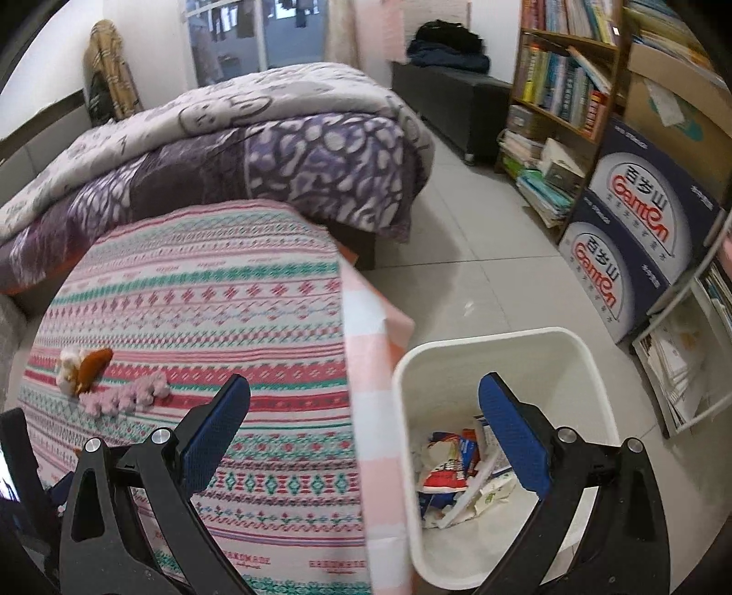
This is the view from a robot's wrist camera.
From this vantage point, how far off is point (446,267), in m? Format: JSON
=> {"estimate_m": 0.682}
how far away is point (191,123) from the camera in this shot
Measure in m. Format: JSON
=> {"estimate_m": 0.403}
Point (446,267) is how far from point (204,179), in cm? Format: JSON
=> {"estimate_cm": 57.2}
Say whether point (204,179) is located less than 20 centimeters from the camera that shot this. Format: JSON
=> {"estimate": false}
